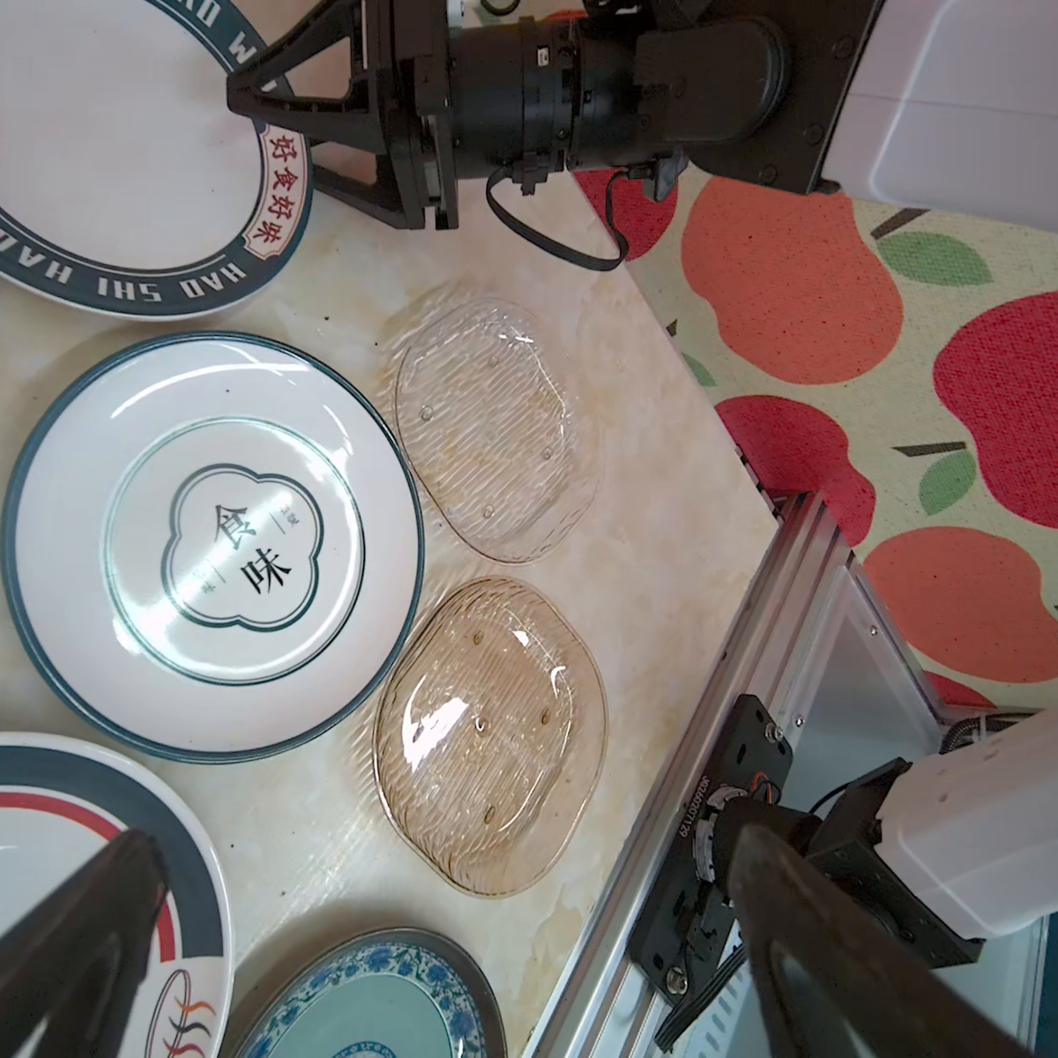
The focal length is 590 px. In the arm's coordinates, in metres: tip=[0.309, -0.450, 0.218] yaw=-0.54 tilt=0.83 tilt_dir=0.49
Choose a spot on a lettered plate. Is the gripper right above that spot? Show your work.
Lettered plate: pixel (48, 126)
Spot straight below the gripper: (220, 732)
Offset right in the image ≈ -0.091 m
Offset up in the image ≈ 0.247 m
Image right, in the arm's axes = (cos(yaw), sin(yaw)) = (cos(-0.54), sin(-0.54)) = (0.858, -0.514)
Image up, in the arm's axes = (-sin(yaw), cos(yaw)) = (0.514, 0.858)
Move = offset right × image right + offset up × image up = -0.091 × (0.858, -0.514) + 0.247 × (0.514, 0.858) = (0.049, 0.259) m
Target = tip + move = (0.309, -0.450) + (0.049, 0.259) = (0.358, -0.191) m
Distance to move = √(0.049² + 0.259²) = 0.264 m
Lined up (within 0.02 m)? 0.264 ≥ 0.02, so no
